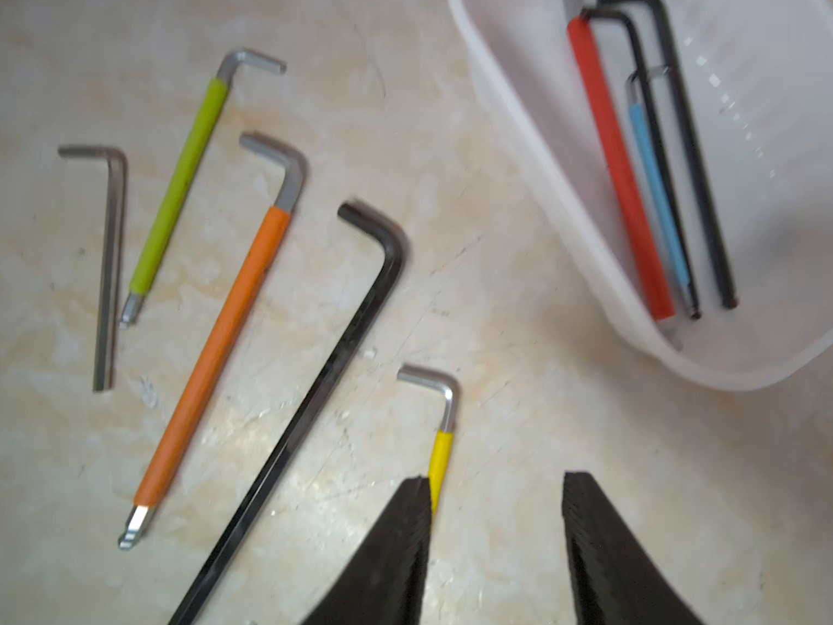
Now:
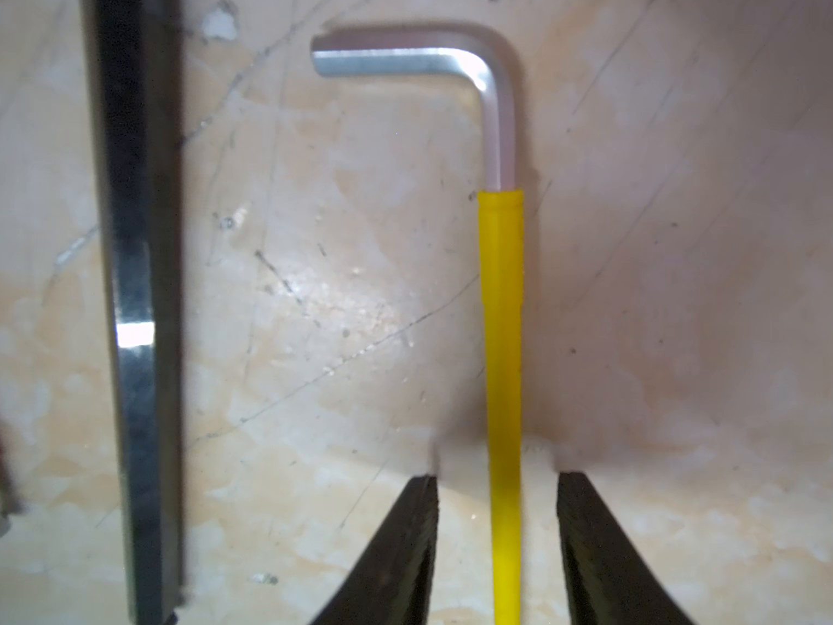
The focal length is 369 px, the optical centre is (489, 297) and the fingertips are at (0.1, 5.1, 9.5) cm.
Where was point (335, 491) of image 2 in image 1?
[322, 564]
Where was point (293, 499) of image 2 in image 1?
[297, 565]
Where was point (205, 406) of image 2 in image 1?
[283, 495]
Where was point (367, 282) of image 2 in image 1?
[382, 453]
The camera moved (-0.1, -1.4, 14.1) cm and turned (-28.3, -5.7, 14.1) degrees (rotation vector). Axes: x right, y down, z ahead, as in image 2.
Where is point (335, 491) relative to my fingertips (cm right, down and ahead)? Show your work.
Same point in image 1: (322, 564)
Lens distortion: small, but non-square pixels can throw off triangulation
Estimated depth ≈ 10.5 cm
Right of the camera ≈ -4.4 cm
Down from the camera ≈ 5.2 cm
Offset = (right, down, depth) − fingertips = (-4.4, 5.2, 10.5) − (0.1, 5.1, 9.5) = (-4.5, 0.1, 1.0) cm
Between the fingers? maybe
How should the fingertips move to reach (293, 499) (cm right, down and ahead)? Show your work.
Same point in image 1: (297, 565)
Lens distortion: small, but non-square pixels can throw off triangulation
Estimated depth ≈ 10.6 cm
Right of the camera ≈ -5.7 cm
Down from the camera ≈ 5.4 cm
Offset = (right, down, depth) − fingertips = (-5.7, 5.4, 10.6) − (0.1, 5.1, 9.5) = (-5.8, 0.3, 1.1) cm
Between the fingers? no
